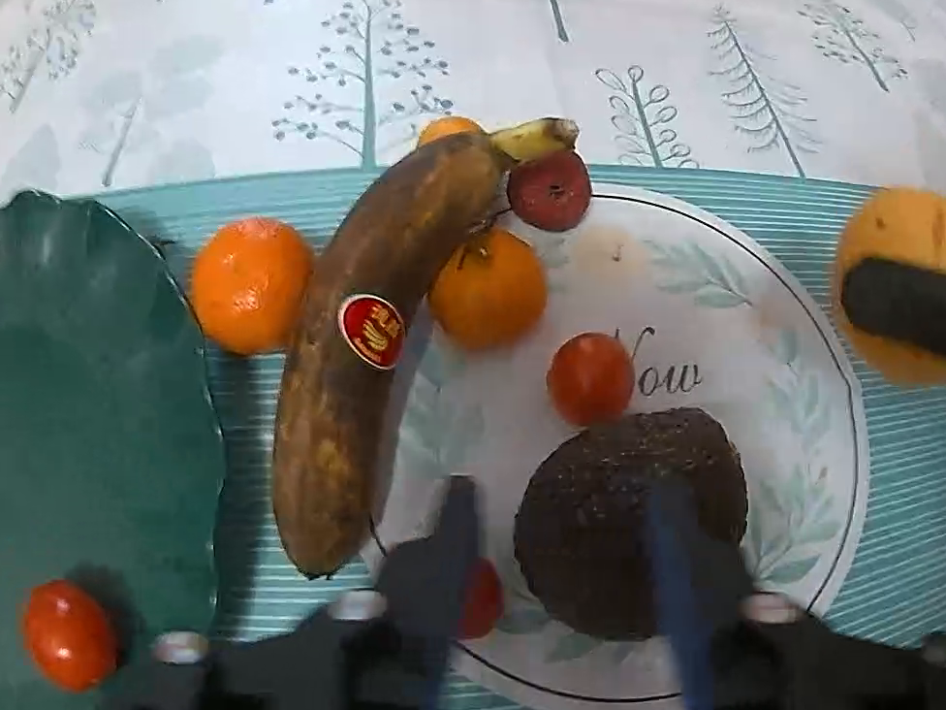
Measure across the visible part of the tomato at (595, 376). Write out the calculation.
Physical size ≈ 2.8 cm
Opposite edges: (547, 389), (632, 367)
Apparent size = √((632 − 547)² + (389 − 367)²) = 88 px
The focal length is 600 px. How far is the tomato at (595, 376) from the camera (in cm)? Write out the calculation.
Depth = focal length × physical size / apparent size = 600 × 2.8 / 88 = 19.1 cm
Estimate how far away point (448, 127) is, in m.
0.21
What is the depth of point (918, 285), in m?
0.11
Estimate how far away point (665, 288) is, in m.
0.23
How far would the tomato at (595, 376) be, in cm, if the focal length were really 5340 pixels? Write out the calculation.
Depth = focal length × physical size / apparent size = 5340 × 2.8 / 88 = 169.9 cm
